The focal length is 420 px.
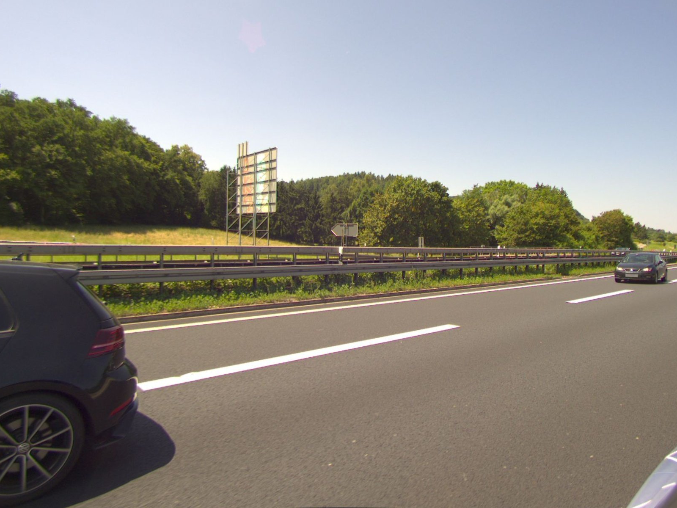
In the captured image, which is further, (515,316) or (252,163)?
(252,163)

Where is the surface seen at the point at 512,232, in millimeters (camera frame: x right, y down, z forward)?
(29809, -3518, 71543)

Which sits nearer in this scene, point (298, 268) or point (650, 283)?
point (298, 268)

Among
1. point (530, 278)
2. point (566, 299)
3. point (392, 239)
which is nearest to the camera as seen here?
point (566, 299)

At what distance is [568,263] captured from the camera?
88.6ft

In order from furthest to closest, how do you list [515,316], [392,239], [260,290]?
[392,239]
[260,290]
[515,316]

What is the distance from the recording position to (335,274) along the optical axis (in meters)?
14.4

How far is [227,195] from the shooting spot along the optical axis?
30.7 meters

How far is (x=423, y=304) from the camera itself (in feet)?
38.0

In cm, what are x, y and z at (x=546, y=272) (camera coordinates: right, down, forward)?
(1211, 104, 2430)

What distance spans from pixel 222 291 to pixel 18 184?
286 feet

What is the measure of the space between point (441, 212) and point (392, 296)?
1595 inches

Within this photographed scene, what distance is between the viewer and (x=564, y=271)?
24.2 m

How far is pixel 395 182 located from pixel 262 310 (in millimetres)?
44366

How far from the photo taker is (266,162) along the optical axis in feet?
93.3

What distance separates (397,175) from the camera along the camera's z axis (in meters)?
52.0

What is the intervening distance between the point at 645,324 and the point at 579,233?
7968 cm

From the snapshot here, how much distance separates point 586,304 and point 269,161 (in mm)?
21187

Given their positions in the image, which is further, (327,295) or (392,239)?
(392,239)

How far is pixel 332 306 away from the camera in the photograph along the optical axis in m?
11.4

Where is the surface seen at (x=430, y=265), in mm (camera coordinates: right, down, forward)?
(3727, 434, 16923)

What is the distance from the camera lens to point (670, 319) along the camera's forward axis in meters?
9.02

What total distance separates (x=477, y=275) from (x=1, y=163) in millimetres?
91934
